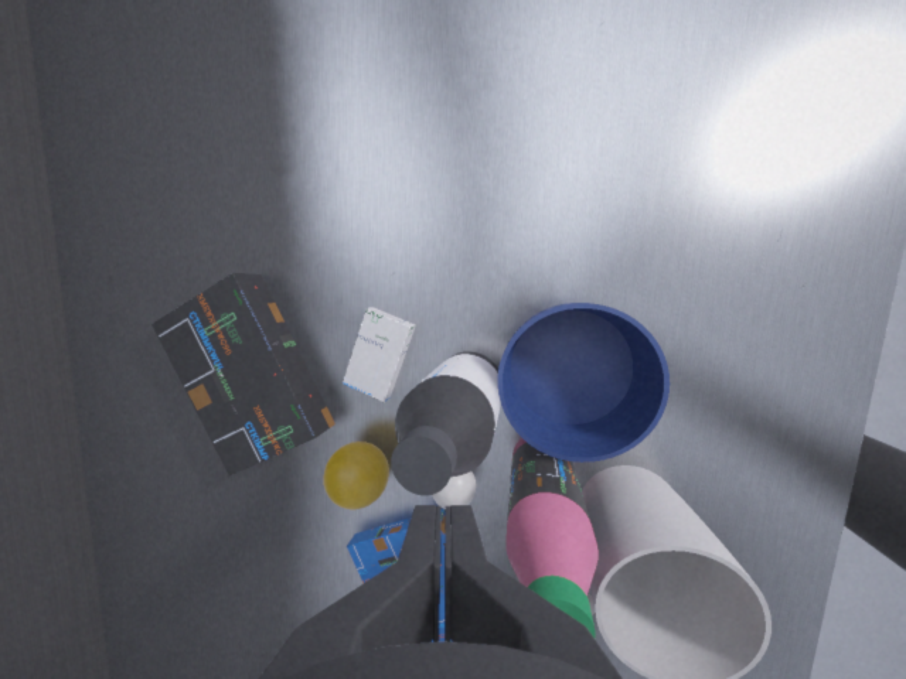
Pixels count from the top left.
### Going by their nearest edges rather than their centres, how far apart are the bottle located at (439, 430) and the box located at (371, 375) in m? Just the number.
0.033

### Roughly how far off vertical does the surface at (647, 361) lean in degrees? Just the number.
4

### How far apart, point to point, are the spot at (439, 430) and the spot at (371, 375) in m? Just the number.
0.151

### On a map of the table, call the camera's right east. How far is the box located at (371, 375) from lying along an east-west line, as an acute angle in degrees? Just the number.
69

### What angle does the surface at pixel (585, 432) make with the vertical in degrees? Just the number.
8

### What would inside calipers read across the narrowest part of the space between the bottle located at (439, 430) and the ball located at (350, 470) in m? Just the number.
0.067

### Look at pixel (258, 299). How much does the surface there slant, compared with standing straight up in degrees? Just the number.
0

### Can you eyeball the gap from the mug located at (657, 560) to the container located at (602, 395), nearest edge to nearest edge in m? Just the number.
0.033

